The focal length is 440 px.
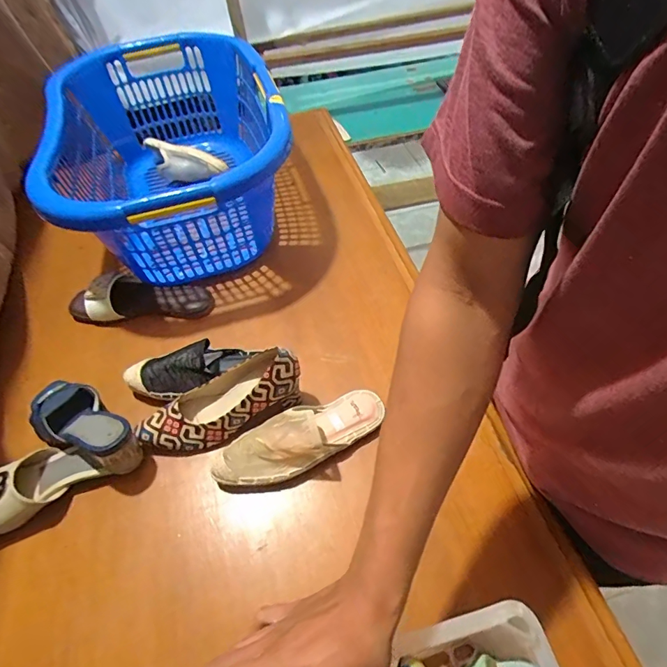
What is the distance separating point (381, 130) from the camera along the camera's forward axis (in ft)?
4.205

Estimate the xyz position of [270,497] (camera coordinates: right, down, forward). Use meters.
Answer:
(-0.082, 0.214, 0.574)

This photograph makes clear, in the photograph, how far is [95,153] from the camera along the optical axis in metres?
0.884

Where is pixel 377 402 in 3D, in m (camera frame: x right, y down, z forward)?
(0.061, 0.096, 0.615)

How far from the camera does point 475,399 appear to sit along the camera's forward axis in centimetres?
33.1

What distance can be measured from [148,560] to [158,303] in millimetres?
411

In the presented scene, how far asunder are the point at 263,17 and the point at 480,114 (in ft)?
3.662

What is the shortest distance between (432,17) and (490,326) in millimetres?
1407

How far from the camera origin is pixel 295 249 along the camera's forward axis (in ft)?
2.726

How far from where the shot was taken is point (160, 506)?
57.0cm

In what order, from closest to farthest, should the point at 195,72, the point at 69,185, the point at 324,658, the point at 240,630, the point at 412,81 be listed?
the point at 324,658 → the point at 240,630 → the point at 69,185 → the point at 195,72 → the point at 412,81

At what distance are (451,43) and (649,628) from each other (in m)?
1.751

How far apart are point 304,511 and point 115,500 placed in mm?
249

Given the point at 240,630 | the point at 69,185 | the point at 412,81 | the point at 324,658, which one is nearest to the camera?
the point at 324,658

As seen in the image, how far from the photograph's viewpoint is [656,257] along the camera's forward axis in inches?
8.67

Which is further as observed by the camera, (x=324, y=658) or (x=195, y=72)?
(x=195, y=72)

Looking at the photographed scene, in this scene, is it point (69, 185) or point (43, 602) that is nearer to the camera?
point (43, 602)

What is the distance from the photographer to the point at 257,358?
586 millimetres

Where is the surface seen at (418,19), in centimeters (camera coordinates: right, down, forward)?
(25.8, -94.9, 132.6)

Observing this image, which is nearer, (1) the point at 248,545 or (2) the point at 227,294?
(1) the point at 248,545

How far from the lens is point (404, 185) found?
5.554 feet

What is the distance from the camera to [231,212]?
0.676 meters

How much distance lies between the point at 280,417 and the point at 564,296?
38.9cm
